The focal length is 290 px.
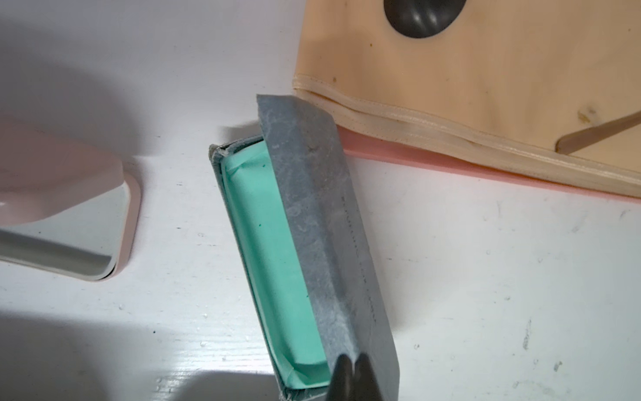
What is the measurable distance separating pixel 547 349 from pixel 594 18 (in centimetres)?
22.8

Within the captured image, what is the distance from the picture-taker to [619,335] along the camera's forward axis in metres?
0.20

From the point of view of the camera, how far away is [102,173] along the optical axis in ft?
0.55

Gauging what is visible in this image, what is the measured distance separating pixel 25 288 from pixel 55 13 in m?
0.17

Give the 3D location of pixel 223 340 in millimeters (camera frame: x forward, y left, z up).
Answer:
(211, 66, -91)

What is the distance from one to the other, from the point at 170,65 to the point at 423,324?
0.24m

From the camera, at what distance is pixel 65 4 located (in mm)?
205

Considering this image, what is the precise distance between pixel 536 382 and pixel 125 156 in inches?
13.06

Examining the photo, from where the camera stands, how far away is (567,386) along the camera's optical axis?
20.6 centimetres

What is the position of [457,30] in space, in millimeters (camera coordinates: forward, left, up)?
(192, -94, 108)

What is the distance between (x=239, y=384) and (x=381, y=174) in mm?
171

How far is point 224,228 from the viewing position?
0.21 m

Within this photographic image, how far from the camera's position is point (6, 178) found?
0.14 metres

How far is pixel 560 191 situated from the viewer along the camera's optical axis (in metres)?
0.20

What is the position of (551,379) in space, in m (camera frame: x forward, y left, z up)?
(0.206, -0.177, -0.128)

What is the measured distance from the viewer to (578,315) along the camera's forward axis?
0.20 m

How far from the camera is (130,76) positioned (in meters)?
0.20

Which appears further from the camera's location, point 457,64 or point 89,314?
point 89,314

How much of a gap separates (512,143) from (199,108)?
0.22m

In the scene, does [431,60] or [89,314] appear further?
[89,314]
